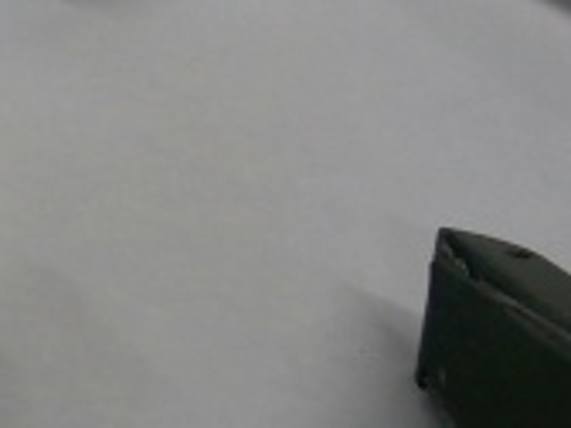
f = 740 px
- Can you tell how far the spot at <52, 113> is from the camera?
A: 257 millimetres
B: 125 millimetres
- B
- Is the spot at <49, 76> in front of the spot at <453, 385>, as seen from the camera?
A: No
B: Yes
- A
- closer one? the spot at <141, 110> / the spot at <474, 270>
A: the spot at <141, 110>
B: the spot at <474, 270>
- B
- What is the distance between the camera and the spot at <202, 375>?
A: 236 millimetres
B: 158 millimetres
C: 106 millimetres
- C
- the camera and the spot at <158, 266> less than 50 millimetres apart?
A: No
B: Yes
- A
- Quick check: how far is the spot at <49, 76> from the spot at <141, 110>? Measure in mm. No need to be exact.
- 18 millimetres.
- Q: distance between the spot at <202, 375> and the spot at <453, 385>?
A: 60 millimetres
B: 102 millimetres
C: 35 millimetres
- C
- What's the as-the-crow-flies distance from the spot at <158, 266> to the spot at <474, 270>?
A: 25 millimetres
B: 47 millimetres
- B
